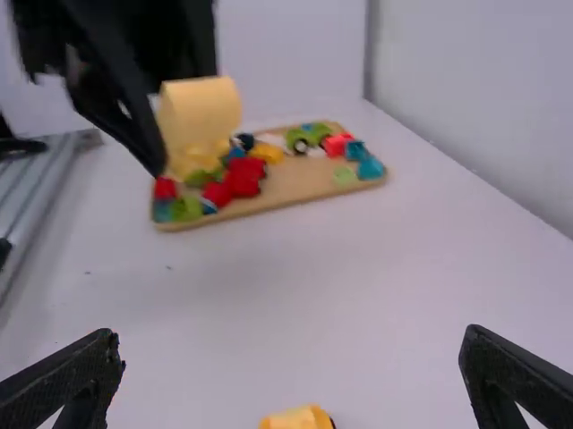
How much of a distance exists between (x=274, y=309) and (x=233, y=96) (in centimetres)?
26.8

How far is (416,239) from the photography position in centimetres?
44.6

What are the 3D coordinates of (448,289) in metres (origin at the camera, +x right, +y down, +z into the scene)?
(0.175, 0.077, 0.379)

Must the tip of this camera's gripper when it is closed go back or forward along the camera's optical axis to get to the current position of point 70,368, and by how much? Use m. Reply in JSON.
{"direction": "back", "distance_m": 0.020}

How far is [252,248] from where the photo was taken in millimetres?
454

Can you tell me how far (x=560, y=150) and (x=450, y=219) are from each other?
0.158m

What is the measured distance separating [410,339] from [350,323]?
5.8 cm

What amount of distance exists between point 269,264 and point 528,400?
36.9 centimetres

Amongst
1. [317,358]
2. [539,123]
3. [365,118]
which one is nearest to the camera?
[317,358]

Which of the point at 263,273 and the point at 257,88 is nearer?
the point at 263,273

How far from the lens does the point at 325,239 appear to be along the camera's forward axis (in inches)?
18.05

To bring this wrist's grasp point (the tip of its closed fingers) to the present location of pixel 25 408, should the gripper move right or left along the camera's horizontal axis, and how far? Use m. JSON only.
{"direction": "left", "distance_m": 0.049}

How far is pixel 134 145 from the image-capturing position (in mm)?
169

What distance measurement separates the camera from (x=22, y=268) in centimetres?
45.6

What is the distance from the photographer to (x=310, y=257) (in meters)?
0.434

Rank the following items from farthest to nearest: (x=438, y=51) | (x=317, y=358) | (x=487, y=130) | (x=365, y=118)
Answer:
(x=365, y=118), (x=438, y=51), (x=487, y=130), (x=317, y=358)

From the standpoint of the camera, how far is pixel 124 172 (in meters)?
0.655

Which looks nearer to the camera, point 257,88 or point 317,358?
point 317,358

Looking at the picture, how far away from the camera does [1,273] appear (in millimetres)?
410

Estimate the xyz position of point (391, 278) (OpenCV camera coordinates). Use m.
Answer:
(0.118, 0.068, 0.398)

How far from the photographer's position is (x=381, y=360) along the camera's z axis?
0.319m

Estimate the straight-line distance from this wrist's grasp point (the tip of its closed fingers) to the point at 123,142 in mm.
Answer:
136

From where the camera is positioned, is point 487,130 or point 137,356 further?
point 487,130

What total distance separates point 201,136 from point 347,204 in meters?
0.387

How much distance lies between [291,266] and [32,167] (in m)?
0.527

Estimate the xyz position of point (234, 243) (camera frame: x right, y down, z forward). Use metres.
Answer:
(-0.071, 0.033, 0.467)

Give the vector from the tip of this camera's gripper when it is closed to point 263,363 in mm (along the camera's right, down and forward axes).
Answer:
(-23, 100, 230)
